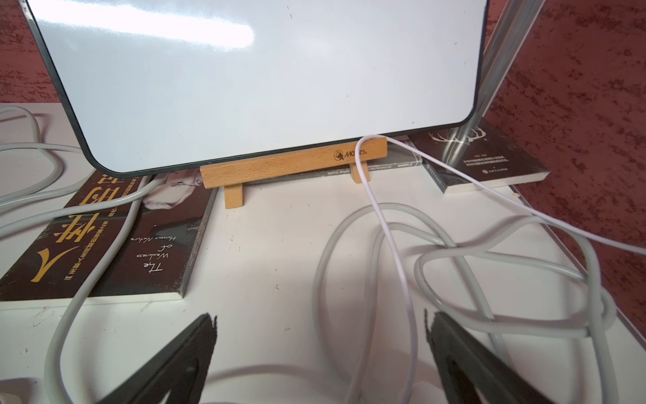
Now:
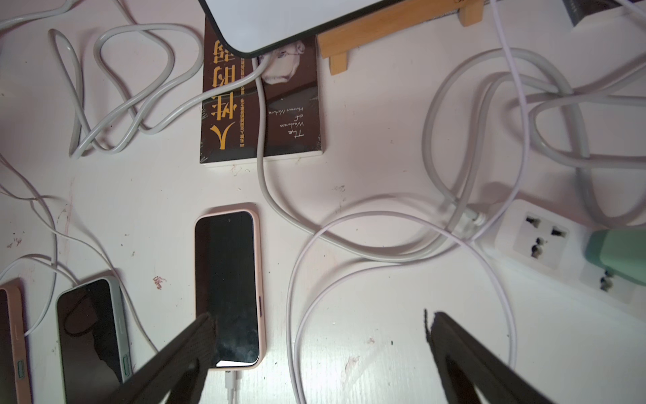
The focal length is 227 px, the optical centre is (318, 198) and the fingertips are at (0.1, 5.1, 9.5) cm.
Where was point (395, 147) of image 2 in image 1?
[279, 294]
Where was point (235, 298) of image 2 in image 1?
out of view
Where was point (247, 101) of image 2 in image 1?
[110, 224]
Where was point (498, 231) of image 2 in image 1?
out of view
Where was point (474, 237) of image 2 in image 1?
out of view
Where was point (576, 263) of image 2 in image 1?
out of view
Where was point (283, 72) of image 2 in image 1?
[169, 199]
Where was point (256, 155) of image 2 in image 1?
[77, 292]
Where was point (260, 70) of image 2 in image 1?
[140, 194]
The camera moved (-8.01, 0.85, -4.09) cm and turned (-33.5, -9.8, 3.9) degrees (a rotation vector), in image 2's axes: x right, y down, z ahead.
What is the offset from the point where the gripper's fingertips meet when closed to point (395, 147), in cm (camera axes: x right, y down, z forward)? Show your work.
In image 1: (279, 294)
Lens distortion: small
Corrected for the turn = (279, 294) rotated by (33.5, 9.8, -3.9) degrees = (322, 156)
Shift in x = 322 − 395 = -73 px
Pixels from centre = 322 − 318 = 4 px
Depth = (focal length × move right − pixels from centre × move ahead) / shift = (227 × (-8.01) − 4 × (-4.09)) / (-73) = (-1818.27 − (-16.36)) / (-73) = -1801.91 / (-73) = 24.7 cm
Right of the camera ≈ 8.4 cm
Down from the camera ≈ -5.1 cm
Offset = (right, down, depth) − fingertips = (8.4, -5.1, 24.7) − (0.1, 5.1, 9.5) = (8.3, -10.2, 15.2) cm
Is that point where the fingertips would close? no
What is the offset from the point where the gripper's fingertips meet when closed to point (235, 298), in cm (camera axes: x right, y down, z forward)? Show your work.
In image 1: out of view, so can't triangulate
Depth ≈ 23.6 cm
Right of the camera ≈ -8.6 cm
Down from the camera ≈ 9.7 cm
Offset = (right, down, depth) − fingertips = (-8.6, 9.7, 23.6) − (0.1, 5.1, 9.5) = (-8.7, 4.6, 14.1) cm
Is that point where the fingertips would close? no
